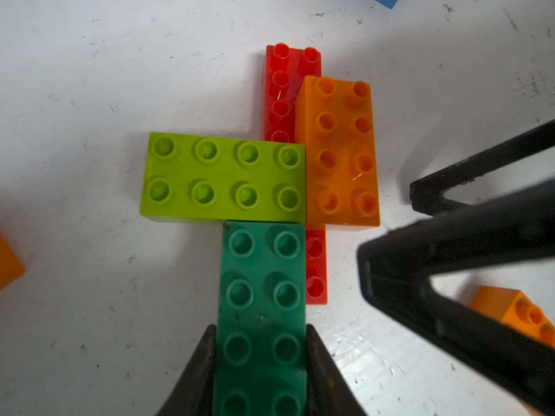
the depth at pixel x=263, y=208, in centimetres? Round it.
Depth: 9 centimetres.

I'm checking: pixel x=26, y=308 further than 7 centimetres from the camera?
yes

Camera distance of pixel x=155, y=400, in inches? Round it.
Looks like 4 inches.

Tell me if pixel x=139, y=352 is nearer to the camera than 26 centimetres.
yes

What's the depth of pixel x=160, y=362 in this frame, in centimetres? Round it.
About 11 centimetres.

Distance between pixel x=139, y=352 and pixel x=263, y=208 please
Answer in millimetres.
Best guess: 89 millimetres.

